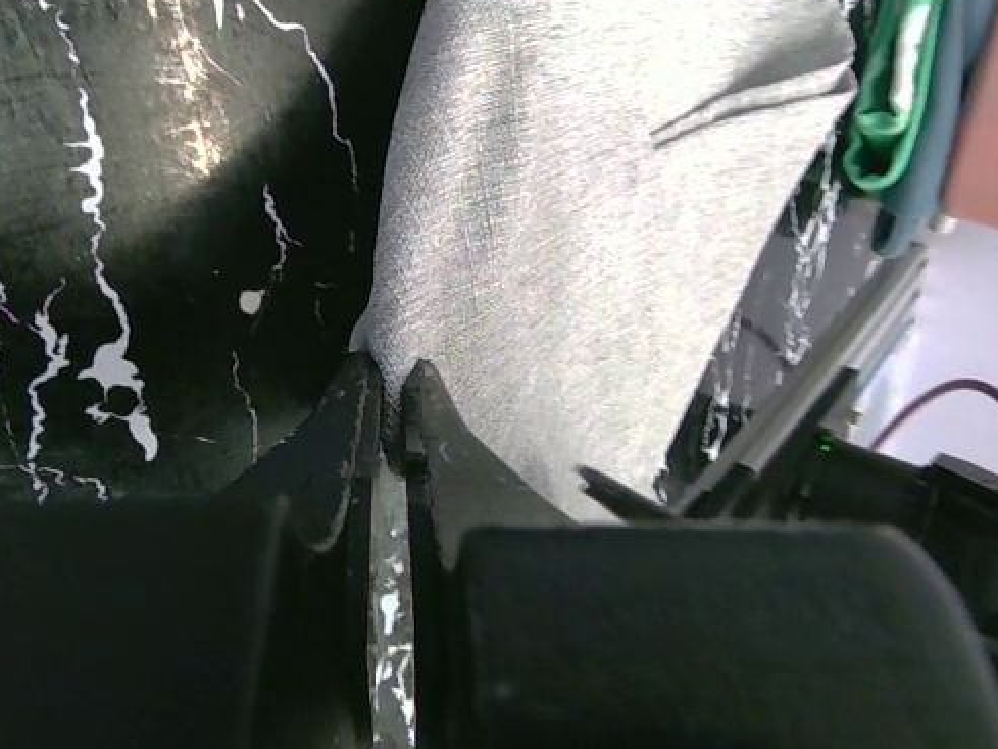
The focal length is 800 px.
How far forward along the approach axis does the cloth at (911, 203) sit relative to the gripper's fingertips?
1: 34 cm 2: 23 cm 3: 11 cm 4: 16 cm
2
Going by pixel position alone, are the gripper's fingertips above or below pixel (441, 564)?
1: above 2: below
1
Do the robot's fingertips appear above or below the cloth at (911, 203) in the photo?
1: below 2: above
1
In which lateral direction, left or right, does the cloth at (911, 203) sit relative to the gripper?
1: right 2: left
1
